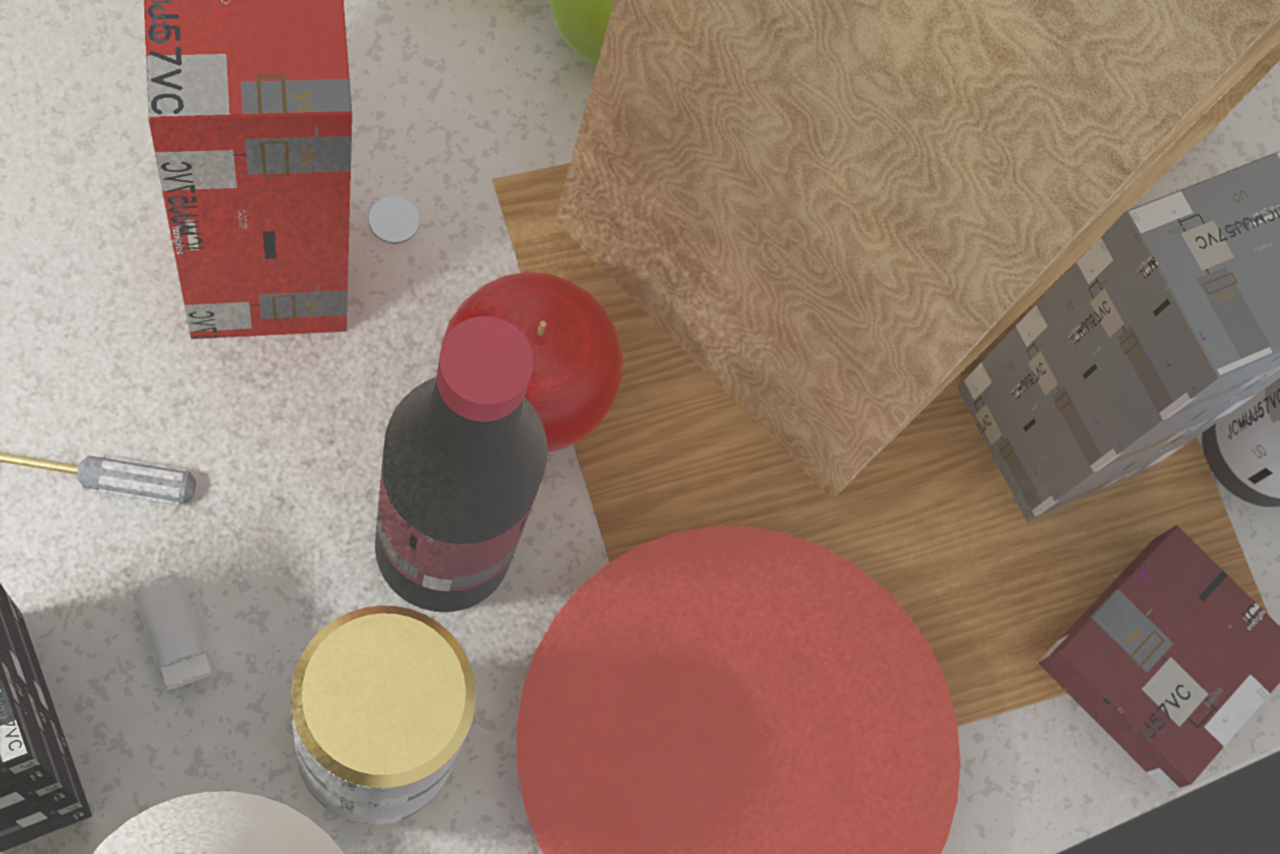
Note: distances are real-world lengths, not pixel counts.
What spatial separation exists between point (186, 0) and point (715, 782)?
38.3 cm

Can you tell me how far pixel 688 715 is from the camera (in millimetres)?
793

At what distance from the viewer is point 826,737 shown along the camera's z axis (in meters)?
0.799

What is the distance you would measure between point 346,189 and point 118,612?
21.6 centimetres

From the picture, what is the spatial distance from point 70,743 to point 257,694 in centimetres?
7.7

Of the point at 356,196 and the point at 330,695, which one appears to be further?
the point at 356,196

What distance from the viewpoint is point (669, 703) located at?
79.3cm

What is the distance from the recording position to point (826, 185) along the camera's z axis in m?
0.657

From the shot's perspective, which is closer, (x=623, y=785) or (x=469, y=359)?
(x=469, y=359)

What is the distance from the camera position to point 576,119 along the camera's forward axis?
0.881m

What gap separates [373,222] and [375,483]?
0.408 feet

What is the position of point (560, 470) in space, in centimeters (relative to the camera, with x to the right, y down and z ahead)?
(-3.6, 1.9, 82.4)

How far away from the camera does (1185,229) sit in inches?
26.93

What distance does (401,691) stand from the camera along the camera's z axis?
660 mm

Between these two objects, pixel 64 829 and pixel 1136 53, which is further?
pixel 64 829

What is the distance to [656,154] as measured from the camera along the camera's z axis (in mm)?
739

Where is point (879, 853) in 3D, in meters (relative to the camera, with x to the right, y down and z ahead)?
(0.101, 0.180, 0.778)
